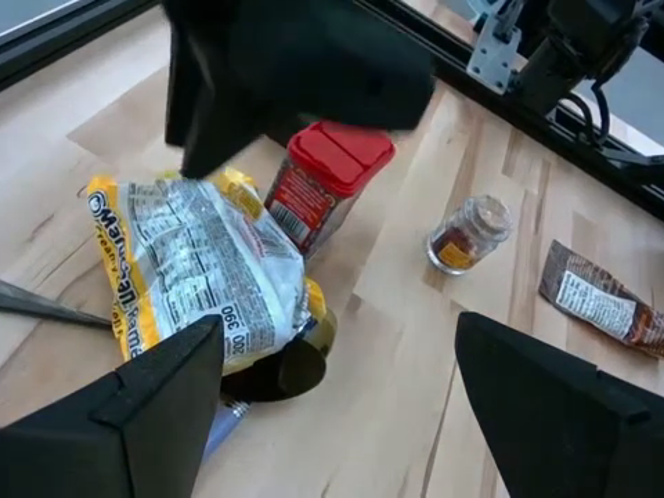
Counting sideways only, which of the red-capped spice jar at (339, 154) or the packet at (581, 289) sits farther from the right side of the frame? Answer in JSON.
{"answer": "the red-capped spice jar"}

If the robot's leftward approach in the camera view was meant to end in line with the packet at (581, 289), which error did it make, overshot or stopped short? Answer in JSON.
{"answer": "overshot"}

